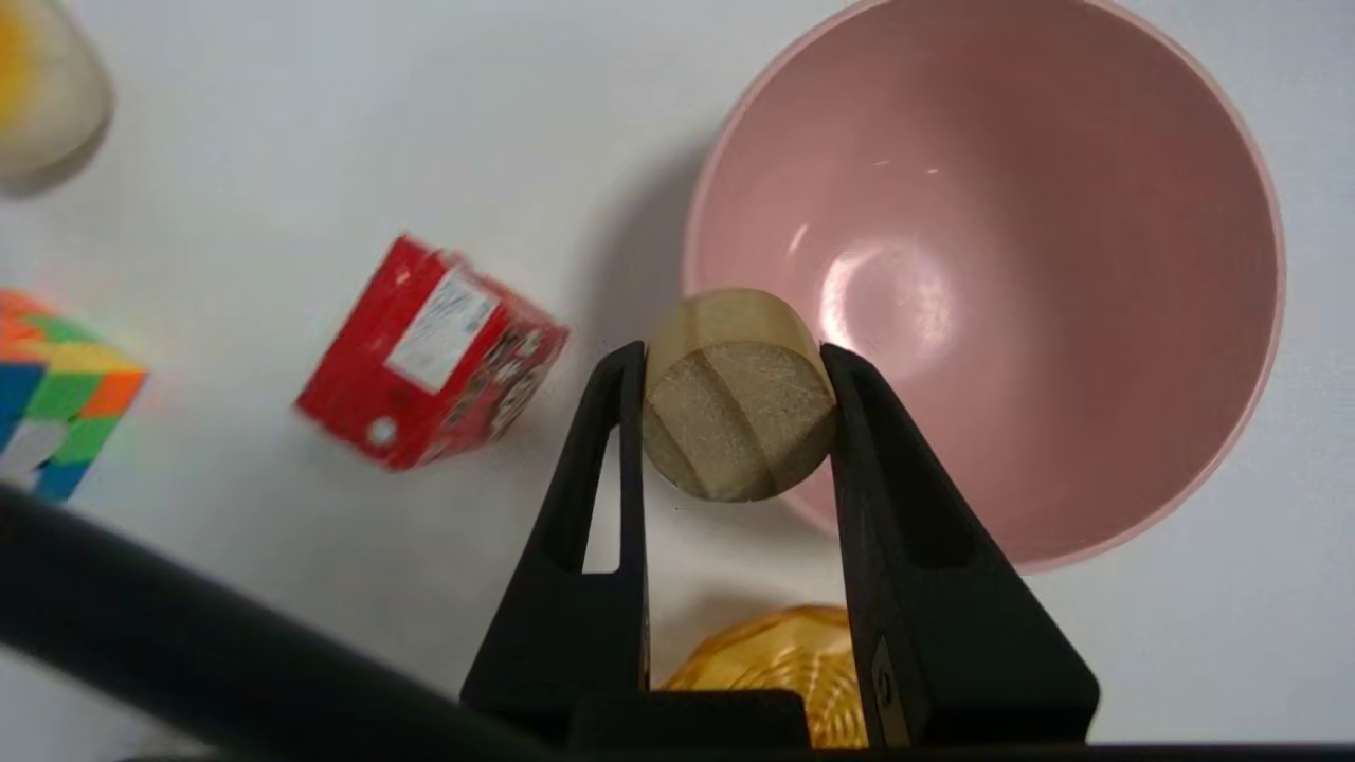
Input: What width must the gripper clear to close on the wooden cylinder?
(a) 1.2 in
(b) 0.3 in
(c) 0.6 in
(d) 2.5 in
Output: (a)
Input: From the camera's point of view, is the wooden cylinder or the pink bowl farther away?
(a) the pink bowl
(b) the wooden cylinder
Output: (a)
